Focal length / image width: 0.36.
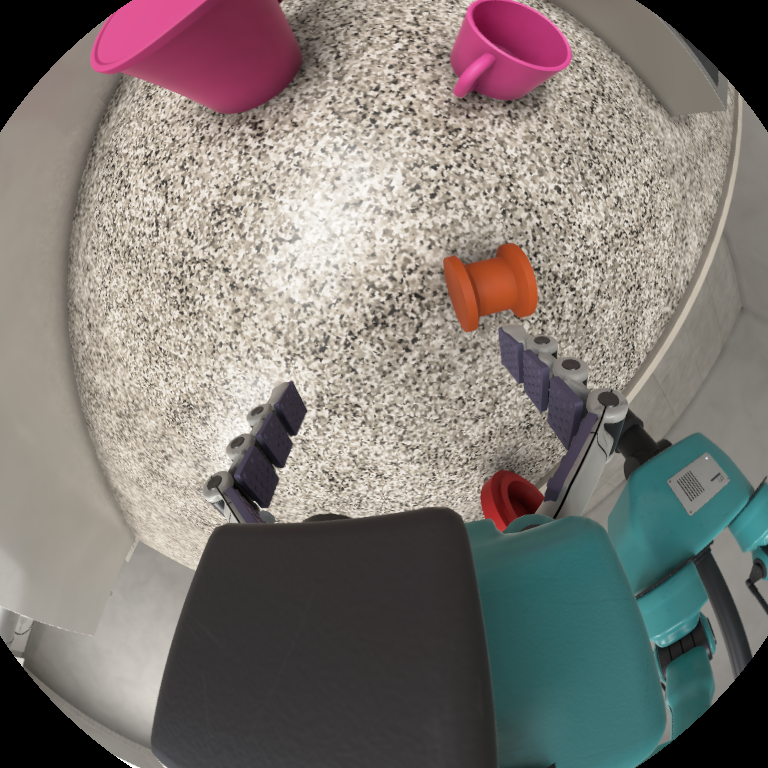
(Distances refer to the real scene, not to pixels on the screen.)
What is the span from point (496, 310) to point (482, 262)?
0.04 metres

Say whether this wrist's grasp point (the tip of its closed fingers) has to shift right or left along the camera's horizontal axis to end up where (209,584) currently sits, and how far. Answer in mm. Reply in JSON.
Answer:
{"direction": "left", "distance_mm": 25}

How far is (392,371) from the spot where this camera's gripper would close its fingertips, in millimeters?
153

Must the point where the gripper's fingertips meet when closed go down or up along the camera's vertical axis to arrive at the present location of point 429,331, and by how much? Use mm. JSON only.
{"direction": "up", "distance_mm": 47}

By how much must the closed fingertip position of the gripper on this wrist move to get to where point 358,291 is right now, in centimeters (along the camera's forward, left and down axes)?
(10.8, 3.1, -8.3)

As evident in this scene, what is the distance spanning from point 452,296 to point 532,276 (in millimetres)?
79

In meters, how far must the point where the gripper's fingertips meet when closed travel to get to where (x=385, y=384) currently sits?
0.16

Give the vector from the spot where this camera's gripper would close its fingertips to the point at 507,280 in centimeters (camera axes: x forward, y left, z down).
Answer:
(4.6, -9.2, -7.6)

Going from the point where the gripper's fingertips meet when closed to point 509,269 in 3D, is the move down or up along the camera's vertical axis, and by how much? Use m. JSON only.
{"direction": "up", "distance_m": 0.086}

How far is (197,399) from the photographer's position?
322 millimetres

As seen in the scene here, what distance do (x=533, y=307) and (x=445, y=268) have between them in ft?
0.28

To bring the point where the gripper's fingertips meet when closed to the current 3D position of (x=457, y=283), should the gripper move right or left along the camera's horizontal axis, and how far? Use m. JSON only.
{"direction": "right", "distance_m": 0.051}

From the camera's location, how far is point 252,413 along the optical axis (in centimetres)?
12.9

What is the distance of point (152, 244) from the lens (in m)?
0.21

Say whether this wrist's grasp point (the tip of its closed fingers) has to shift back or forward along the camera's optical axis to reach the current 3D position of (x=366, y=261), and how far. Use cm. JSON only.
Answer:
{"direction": "forward", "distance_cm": 9.3}

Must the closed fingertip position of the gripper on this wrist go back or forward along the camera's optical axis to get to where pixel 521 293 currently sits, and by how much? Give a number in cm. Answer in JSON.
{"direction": "forward", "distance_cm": 4.7}

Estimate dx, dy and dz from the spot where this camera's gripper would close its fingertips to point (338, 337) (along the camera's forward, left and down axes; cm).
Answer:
(13.2, 5.4, -4.1)

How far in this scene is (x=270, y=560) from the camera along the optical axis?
2.2 cm

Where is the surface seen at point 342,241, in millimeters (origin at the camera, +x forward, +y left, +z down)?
(232, 39, -132)

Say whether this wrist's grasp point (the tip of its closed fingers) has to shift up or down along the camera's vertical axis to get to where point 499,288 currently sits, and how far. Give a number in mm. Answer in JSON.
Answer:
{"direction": "up", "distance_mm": 69}
